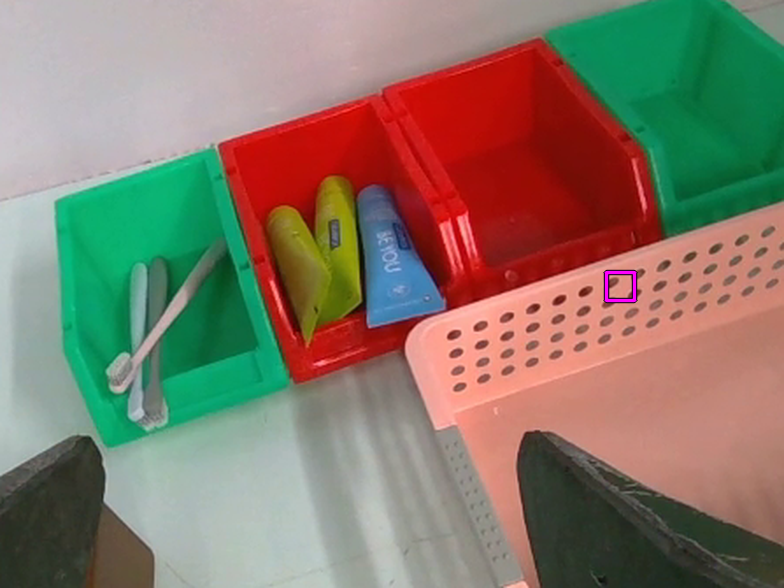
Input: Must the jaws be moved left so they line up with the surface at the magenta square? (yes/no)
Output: no
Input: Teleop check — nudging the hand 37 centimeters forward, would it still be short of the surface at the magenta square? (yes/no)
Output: no
